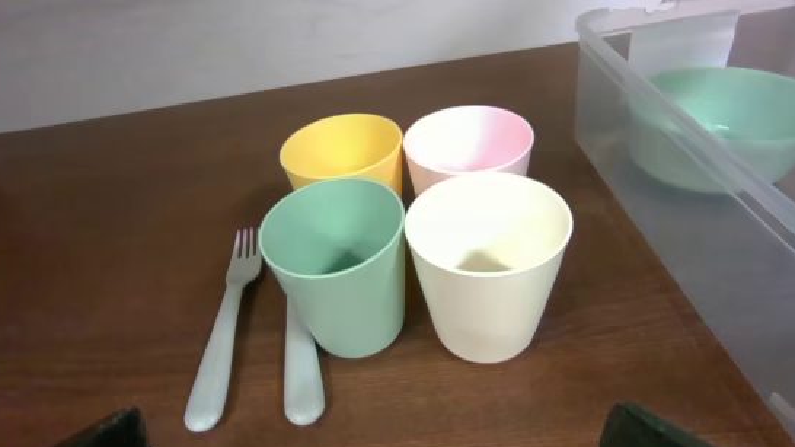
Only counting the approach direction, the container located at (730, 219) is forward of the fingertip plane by 139 millimeters.
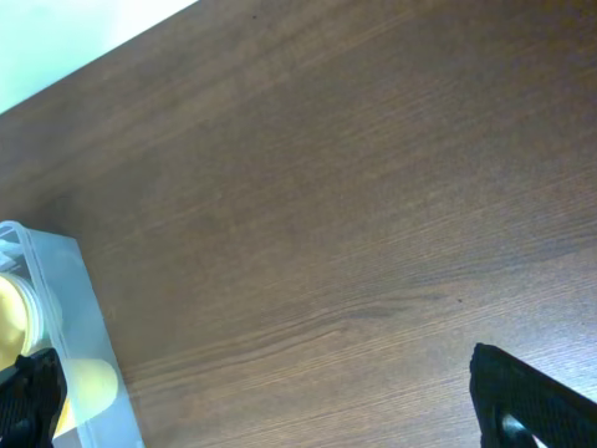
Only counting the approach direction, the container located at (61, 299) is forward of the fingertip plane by 277 millimeters.
